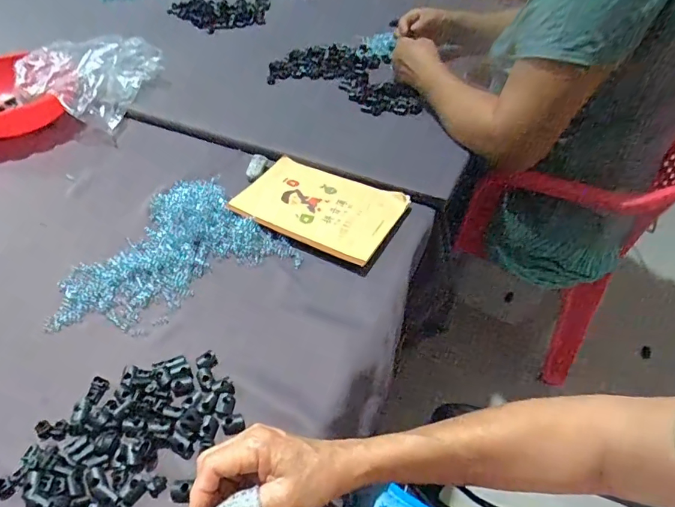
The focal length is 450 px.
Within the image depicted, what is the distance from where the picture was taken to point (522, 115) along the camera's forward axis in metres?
0.77

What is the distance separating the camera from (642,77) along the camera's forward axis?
62.5 centimetres

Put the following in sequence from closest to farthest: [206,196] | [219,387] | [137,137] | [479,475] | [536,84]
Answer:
[479,475], [219,387], [206,196], [536,84], [137,137]

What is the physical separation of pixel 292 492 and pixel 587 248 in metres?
0.68

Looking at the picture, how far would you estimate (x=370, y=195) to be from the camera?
0.63m

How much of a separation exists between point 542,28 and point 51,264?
68.6 centimetres

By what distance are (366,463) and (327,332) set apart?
165 millimetres

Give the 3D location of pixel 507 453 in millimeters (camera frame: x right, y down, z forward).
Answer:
(135, 159, 372)

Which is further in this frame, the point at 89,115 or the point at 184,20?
the point at 184,20

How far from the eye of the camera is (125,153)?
795mm

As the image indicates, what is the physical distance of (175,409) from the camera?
410 millimetres

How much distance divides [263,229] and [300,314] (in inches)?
5.53

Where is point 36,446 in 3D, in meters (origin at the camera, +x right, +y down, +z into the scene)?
(-0.270, 0.173, 0.383)

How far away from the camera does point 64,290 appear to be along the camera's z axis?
0.51 meters

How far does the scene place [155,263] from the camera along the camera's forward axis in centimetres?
53.6

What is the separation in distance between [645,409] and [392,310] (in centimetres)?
23.3

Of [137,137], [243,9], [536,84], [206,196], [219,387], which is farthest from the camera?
[243,9]

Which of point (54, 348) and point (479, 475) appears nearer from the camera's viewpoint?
point (479, 475)

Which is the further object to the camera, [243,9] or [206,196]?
[243,9]

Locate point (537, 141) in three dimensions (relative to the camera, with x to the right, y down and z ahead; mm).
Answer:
(288, -163, 682)

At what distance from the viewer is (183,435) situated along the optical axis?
1.278 ft

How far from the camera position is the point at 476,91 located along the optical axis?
2.323 ft

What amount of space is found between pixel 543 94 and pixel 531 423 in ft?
1.79
